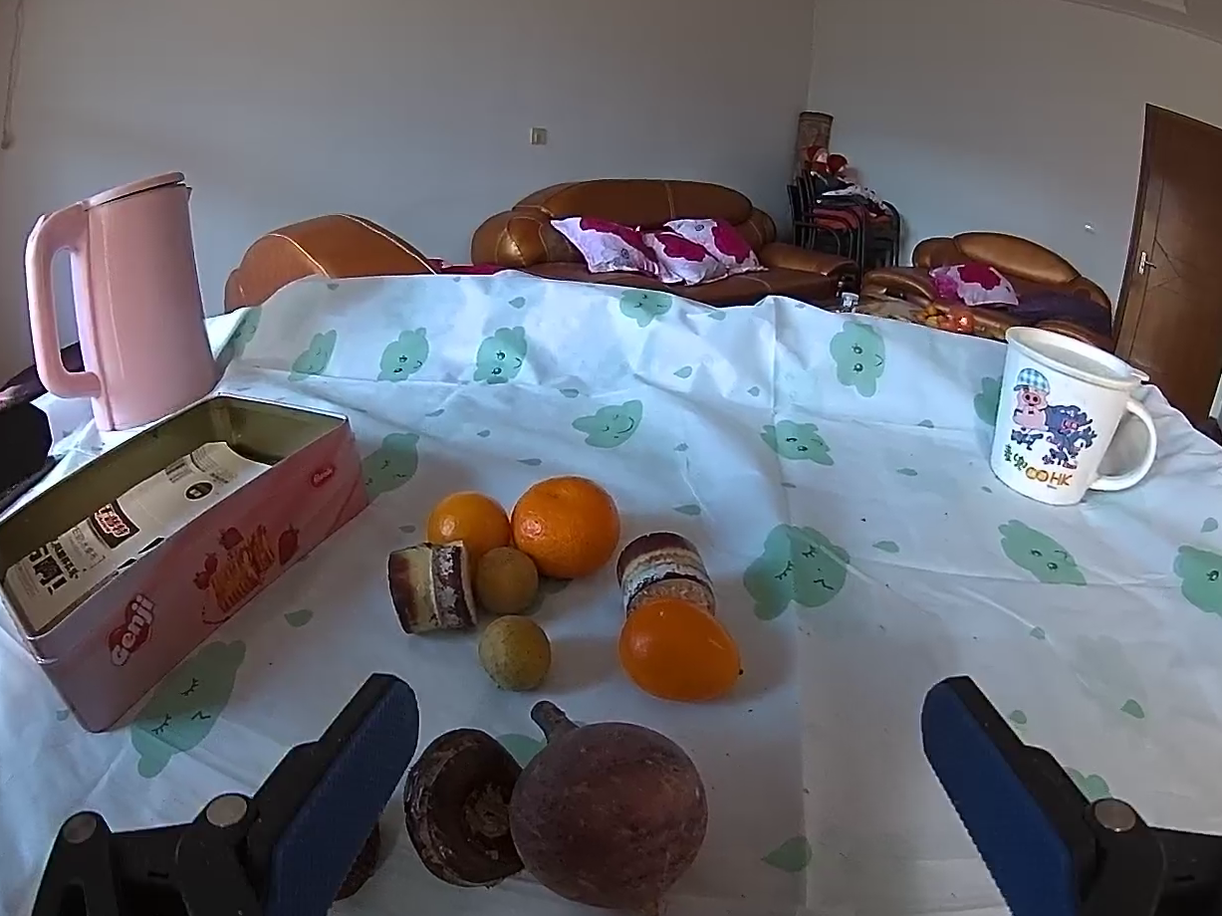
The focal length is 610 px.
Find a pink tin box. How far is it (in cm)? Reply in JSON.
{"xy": [242, 535], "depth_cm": 21.9}
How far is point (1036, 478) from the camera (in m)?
0.344
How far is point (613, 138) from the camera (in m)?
2.943
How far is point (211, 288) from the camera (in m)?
1.778
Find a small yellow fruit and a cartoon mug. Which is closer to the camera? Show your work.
Small yellow fruit: at (513, 647), depth ≈ 19.6 cm
Cartoon mug: at (1067, 396), depth ≈ 30.7 cm
Comparison: 19.6 < 30.7
Closer to the camera: small yellow fruit
